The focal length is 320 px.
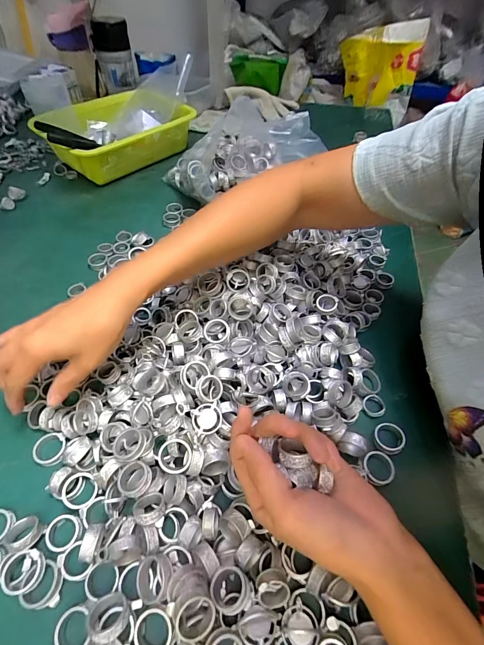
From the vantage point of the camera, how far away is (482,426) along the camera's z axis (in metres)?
0.234

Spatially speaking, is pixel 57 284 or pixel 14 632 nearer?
pixel 14 632

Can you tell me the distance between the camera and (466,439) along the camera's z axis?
0.246 meters

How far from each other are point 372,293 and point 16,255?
19.82 inches

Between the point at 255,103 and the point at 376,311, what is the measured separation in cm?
62.4

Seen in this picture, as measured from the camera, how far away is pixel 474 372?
25.2 centimetres

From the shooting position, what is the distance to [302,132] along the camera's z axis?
0.716 metres

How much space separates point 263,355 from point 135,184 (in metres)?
0.438

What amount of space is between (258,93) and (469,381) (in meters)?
0.797

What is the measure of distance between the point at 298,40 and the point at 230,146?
1566 mm

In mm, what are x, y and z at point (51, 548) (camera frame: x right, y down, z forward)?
(-146, 174, 246)

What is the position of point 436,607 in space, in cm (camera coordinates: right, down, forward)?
(10.9, 15.9, 17.9)

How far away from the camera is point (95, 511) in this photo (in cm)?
26.6

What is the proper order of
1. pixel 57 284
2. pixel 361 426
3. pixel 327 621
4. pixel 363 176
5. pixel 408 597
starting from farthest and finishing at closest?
pixel 57 284 → pixel 361 426 → pixel 363 176 → pixel 327 621 → pixel 408 597

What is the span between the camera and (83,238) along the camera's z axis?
1.591 feet

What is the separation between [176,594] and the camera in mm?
211

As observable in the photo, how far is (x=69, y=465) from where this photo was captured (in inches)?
10.72

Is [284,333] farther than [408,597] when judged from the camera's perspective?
Yes

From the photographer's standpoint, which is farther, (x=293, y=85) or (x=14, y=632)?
(x=293, y=85)

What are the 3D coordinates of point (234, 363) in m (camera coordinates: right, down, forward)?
(-0.008, 0.041, 0.319)

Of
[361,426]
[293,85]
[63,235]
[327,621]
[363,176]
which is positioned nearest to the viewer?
[327,621]

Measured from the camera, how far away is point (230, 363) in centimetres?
32.0

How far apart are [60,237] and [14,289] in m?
0.114
